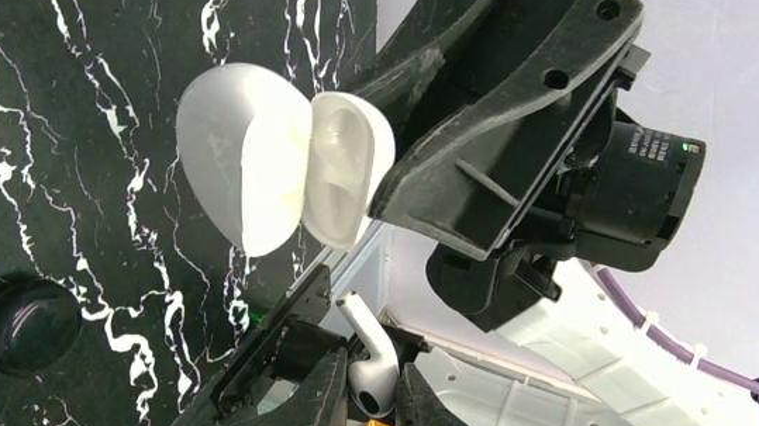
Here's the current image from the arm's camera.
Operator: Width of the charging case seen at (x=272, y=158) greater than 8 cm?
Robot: Nope
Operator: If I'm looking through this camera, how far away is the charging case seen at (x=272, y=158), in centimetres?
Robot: 12.5 cm
